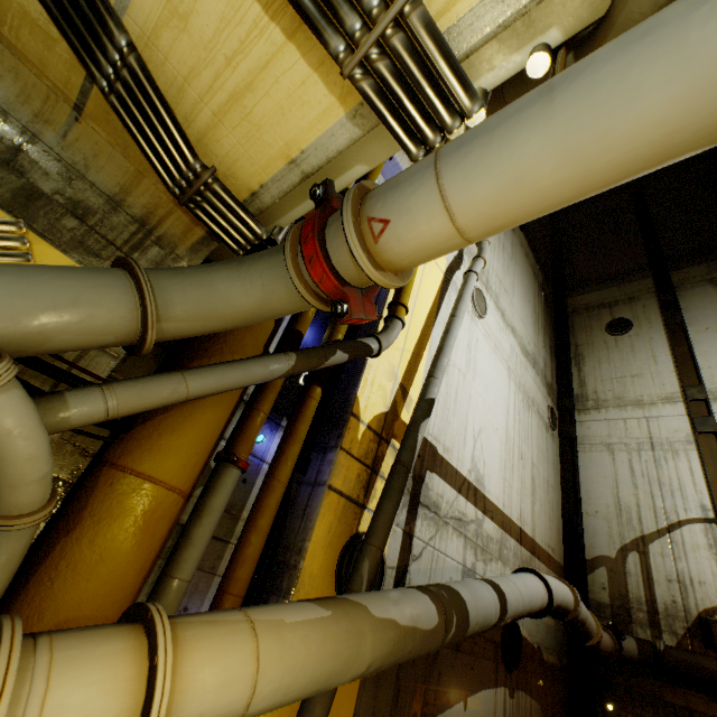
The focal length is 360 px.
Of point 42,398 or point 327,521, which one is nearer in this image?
point 42,398

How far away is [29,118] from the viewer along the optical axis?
2.44 m

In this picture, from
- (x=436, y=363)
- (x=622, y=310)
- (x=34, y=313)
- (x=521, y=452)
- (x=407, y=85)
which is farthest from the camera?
(x=622, y=310)

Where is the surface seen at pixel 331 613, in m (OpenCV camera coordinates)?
(-0.18, 1.69, 2.38)

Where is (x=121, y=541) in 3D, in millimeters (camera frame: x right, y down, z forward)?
(-1518, 1174, 2297)

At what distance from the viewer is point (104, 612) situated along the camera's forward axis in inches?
85.9

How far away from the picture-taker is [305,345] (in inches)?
188

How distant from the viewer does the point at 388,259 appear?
78.5 inches

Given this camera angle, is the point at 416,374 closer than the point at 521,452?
Yes

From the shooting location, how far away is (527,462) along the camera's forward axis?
9.23m

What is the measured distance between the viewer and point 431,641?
2.99 metres

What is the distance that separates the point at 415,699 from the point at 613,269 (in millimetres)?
16484

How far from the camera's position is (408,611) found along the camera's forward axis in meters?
2.88

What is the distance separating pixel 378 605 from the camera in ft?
8.91

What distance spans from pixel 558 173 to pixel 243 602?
13.6ft

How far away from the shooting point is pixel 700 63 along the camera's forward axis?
1107 millimetres

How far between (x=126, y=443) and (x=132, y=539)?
0.64m

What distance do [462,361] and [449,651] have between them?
479 centimetres

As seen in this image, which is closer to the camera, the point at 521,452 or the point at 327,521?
the point at 327,521

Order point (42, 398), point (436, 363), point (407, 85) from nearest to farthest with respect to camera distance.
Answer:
point (407, 85), point (42, 398), point (436, 363)

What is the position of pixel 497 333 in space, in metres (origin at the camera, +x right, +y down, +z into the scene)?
(3.65, -0.66, 9.38)

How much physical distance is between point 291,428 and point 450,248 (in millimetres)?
2732

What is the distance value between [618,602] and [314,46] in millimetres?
12513
